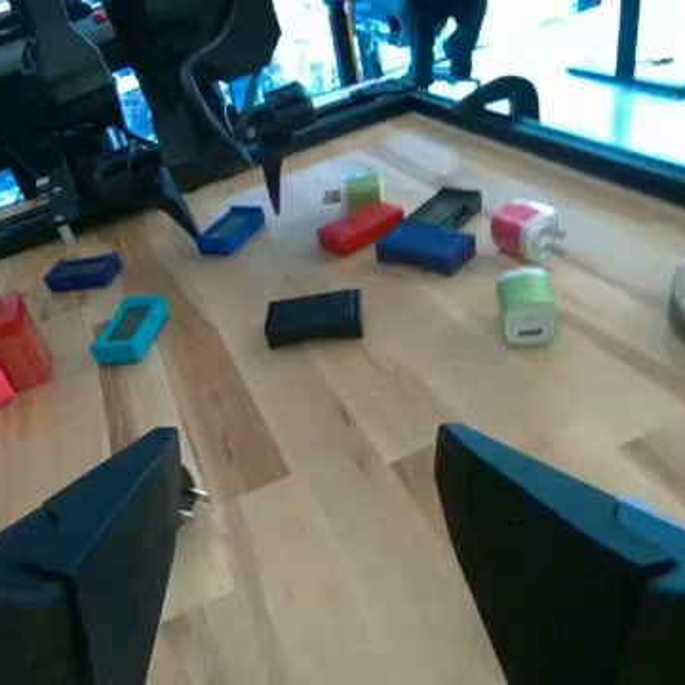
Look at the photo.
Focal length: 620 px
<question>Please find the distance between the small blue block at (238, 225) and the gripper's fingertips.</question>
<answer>449 mm.</answer>
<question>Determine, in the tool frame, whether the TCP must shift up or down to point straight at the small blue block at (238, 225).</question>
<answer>Down.</answer>
